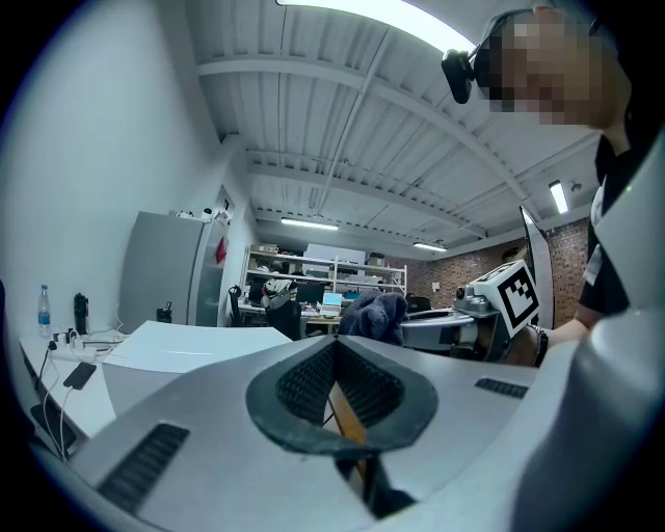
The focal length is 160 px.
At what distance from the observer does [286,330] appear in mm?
1584

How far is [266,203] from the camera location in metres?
3.196

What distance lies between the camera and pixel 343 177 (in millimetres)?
2283

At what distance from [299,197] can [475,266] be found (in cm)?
457.7

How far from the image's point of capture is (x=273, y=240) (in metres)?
4.118

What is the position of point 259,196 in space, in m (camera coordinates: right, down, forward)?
(-1.517, -1.328, 2.955)

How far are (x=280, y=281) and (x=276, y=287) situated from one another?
9.3 centimetres

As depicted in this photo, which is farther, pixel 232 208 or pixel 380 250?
pixel 380 250

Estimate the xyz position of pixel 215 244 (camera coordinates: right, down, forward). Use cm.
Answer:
(-74.8, -10.3, 86.8)

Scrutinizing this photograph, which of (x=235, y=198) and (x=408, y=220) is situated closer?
(x=235, y=198)

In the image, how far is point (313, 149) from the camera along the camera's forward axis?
1780 mm

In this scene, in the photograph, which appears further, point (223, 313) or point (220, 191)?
point (223, 313)

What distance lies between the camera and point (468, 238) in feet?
11.271

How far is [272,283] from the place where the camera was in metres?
1.544

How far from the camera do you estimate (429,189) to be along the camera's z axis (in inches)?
87.60

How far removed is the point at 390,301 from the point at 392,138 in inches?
80.98

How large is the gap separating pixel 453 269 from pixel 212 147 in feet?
18.530

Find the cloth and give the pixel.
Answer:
[372,313]
